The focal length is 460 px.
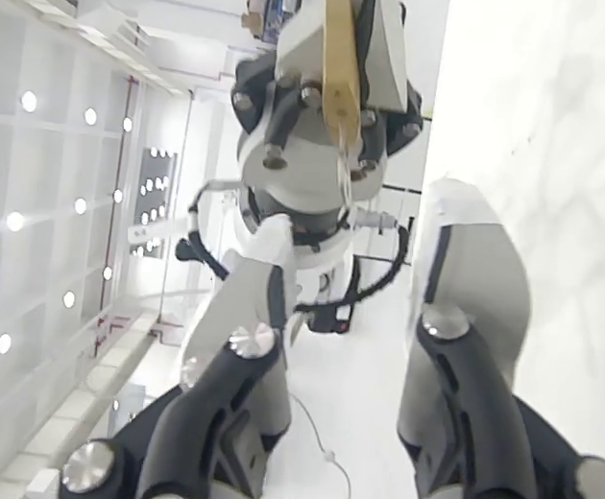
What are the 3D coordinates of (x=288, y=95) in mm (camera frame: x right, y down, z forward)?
(-5, -74, 217)

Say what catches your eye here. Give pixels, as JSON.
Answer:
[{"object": "small silver key", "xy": [345, 161]}]

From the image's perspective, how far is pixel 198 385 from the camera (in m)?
0.089

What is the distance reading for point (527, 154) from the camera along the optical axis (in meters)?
0.351

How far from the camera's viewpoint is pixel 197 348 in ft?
0.325

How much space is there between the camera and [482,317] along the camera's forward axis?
100 millimetres

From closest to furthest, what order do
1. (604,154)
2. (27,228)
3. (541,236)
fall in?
(604,154)
(541,236)
(27,228)

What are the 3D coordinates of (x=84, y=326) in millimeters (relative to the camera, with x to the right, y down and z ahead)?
(-2983, 1069, 6510)

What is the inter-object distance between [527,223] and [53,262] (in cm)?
636.9

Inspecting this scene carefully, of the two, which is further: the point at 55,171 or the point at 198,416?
the point at 55,171

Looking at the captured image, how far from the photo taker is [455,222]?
4.51 inches

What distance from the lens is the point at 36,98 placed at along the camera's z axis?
5.089 metres

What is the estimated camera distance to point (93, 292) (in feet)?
21.810

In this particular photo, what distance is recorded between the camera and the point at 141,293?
689.6cm

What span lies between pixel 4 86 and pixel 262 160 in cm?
563.4

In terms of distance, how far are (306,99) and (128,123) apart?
7088mm

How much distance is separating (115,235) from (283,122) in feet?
22.963

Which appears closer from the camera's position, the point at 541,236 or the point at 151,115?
the point at 541,236
